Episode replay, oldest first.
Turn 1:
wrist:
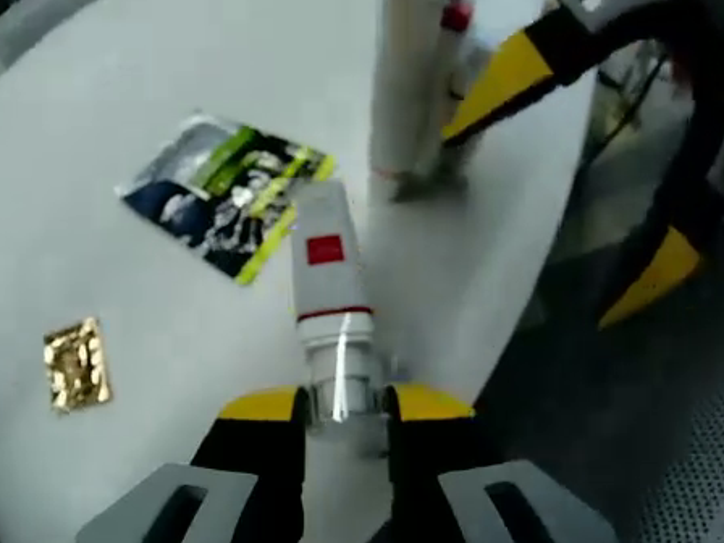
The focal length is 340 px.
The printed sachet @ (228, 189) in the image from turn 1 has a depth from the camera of 237 millimeters.
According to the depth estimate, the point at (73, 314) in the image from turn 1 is 193 millimeters from the camera.
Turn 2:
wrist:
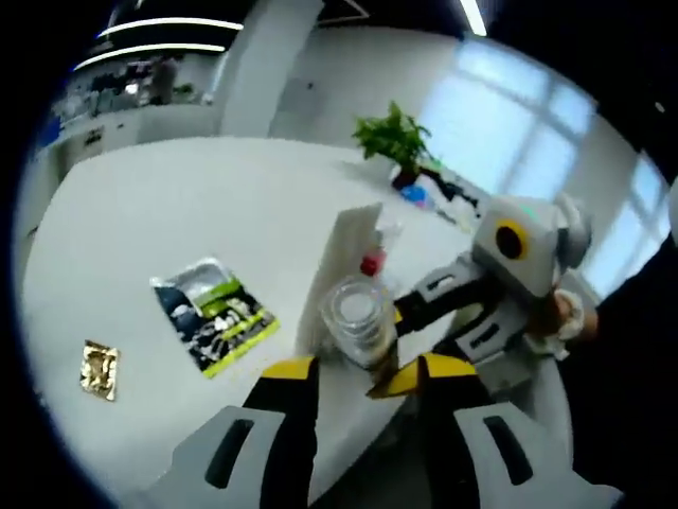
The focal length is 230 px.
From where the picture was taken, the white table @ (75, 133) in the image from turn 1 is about 268 millimeters away.
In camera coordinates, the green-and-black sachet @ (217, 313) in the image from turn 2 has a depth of 226 millimeters.
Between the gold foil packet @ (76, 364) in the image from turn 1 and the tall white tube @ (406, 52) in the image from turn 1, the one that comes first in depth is the tall white tube.
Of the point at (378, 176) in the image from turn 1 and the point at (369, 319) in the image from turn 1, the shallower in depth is the point at (369, 319) in the image from turn 1.
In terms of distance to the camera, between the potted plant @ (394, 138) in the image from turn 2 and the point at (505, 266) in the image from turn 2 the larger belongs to the potted plant @ (394, 138) in the image from turn 2.
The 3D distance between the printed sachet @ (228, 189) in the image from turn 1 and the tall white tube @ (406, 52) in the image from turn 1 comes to 167 millimeters.
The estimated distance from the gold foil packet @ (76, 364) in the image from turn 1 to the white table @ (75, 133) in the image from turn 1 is 274 millimeters.
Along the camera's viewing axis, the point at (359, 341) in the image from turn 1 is 122 millimeters out.
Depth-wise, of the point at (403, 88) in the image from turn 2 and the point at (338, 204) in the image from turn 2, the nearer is the point at (338, 204) in the image from turn 2.
